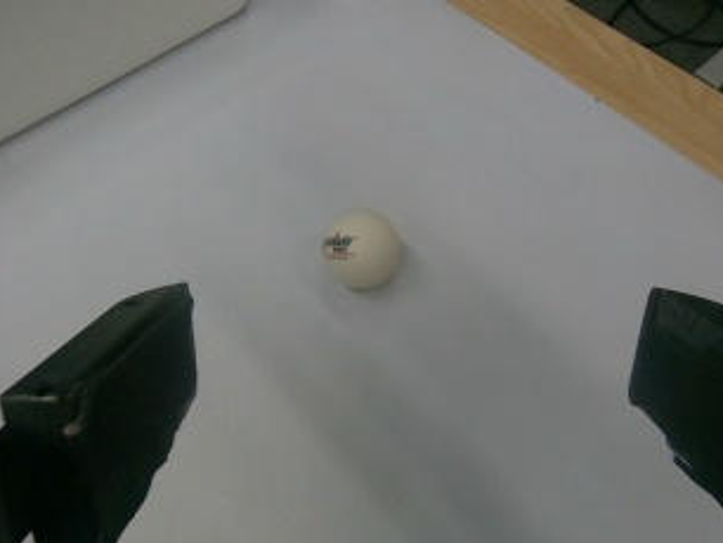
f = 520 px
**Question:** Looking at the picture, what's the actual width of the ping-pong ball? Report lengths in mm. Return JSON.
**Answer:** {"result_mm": 37}

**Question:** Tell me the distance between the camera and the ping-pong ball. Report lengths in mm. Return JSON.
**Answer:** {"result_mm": 242}

